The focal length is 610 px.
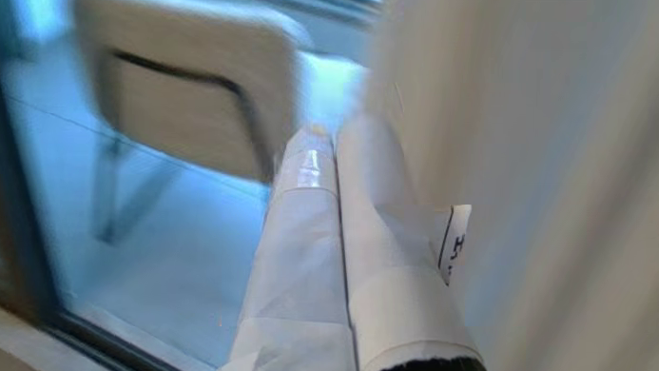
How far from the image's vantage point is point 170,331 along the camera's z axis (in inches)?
64.15

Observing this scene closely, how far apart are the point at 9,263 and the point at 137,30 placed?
62.3 centimetres

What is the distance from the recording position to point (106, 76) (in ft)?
4.569

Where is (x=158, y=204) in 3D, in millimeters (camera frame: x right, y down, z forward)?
(-570, 65, 1984)

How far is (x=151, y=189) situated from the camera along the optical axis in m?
2.019

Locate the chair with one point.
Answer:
[187, 87]

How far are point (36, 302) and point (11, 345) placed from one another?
0.415 feet

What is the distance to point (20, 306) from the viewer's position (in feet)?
4.840

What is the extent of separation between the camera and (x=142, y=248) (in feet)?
6.015

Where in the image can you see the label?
(455, 244)

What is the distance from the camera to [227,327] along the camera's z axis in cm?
166.1

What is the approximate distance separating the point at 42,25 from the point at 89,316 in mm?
1607

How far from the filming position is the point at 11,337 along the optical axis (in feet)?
4.826

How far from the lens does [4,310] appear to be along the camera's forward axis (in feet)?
4.988

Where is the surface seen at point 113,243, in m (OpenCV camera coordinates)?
(-0.671, 0.181, 1.842)

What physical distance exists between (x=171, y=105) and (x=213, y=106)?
0.114m
